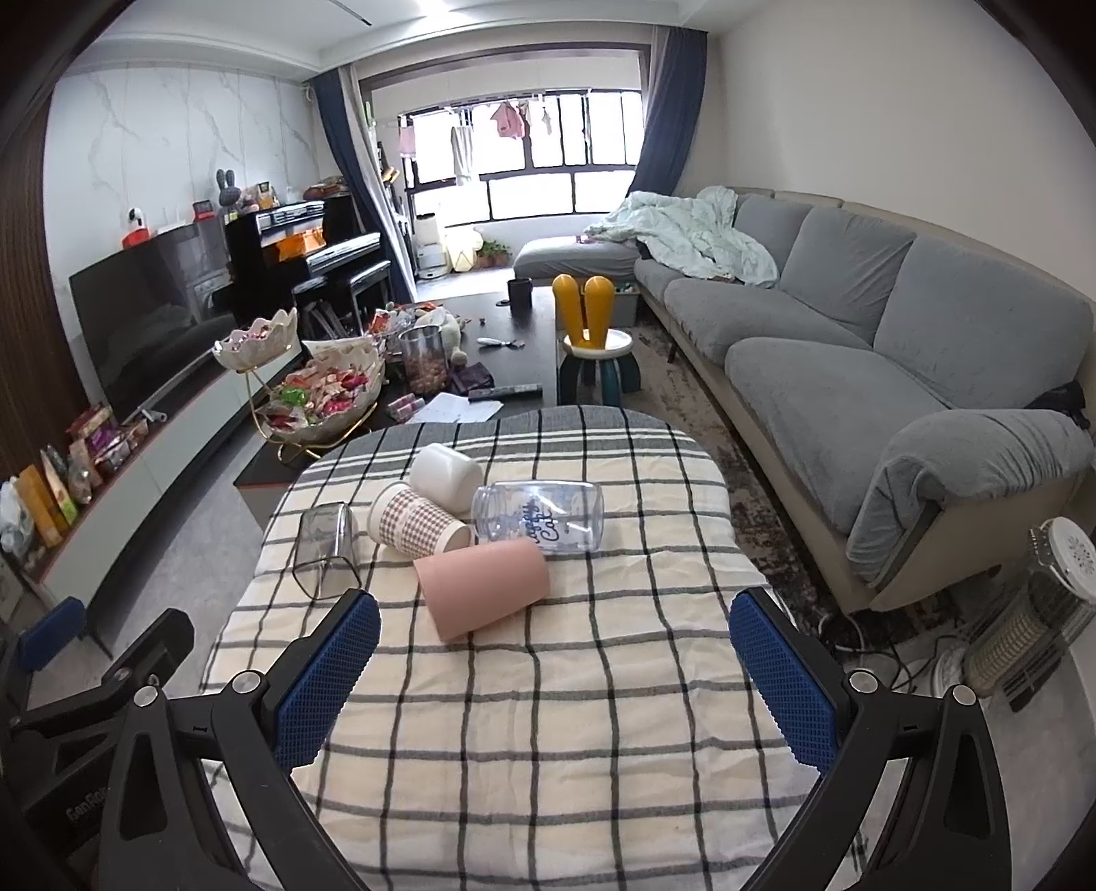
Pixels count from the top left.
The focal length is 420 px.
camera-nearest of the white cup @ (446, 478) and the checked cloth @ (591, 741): checked cloth
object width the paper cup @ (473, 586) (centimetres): 6.5
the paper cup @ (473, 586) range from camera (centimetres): 32.7
